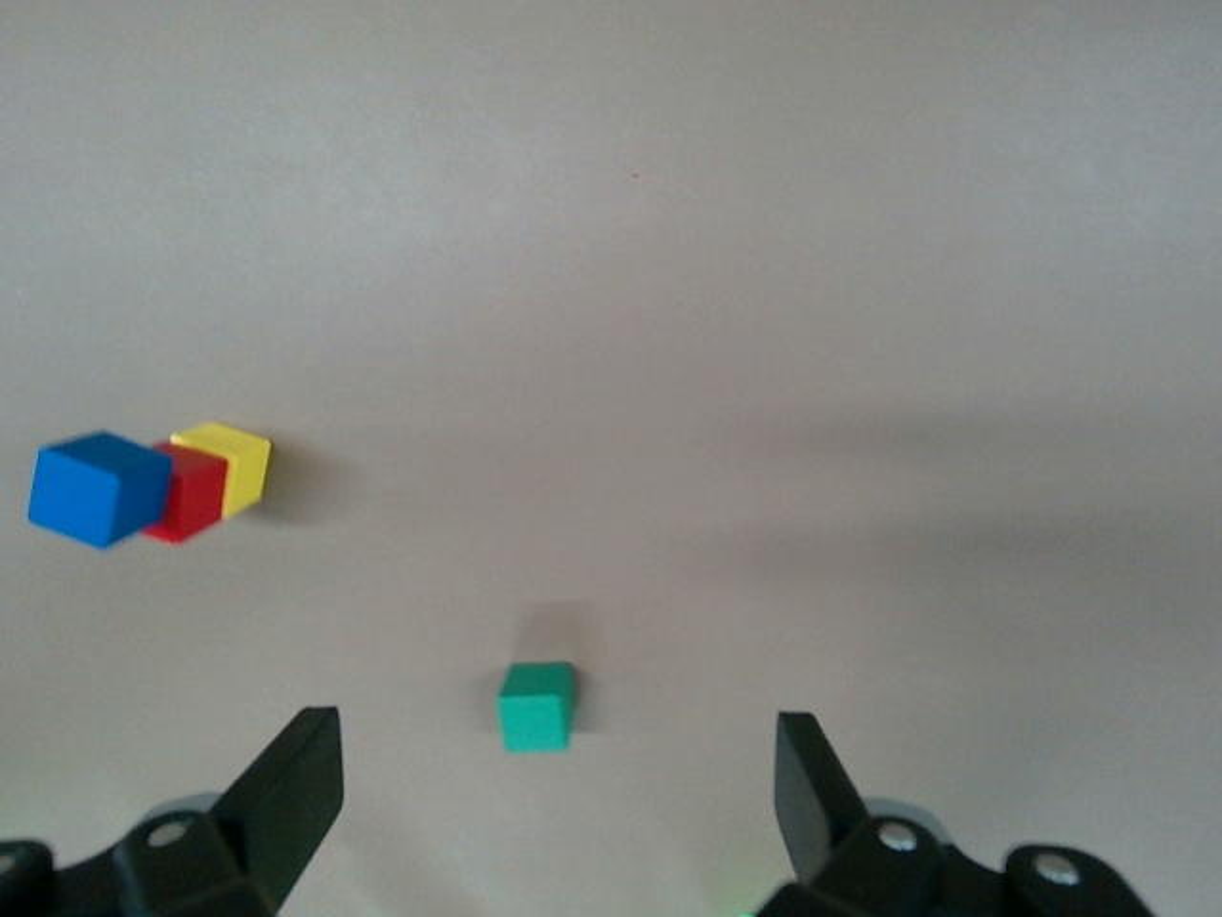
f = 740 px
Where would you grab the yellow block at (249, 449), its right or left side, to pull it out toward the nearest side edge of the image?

Left

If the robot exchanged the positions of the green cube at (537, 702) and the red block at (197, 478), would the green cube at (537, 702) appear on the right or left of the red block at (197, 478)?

Left

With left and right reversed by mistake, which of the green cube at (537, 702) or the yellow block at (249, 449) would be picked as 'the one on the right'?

The yellow block

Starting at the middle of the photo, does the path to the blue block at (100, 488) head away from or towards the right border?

Away from

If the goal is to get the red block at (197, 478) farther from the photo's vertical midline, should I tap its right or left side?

Right

